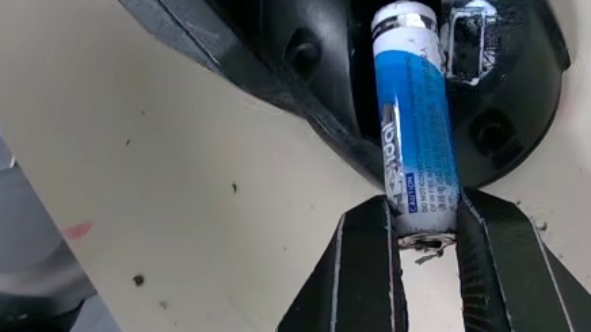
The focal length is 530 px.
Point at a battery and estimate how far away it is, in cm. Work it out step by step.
Pixel: (422, 186)
Opposite edges: (381, 125), (449, 115)
Apparent span = sqrt((449 - 381)**2 + (125 - 115)**2) = 69 px
True span ~ 1.3 cm
Distance = focal length * true span / apparent span = 530 * 1.3 / 69 = 10.0 cm
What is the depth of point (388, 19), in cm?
10.7
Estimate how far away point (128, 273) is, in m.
0.148
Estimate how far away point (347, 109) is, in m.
0.112
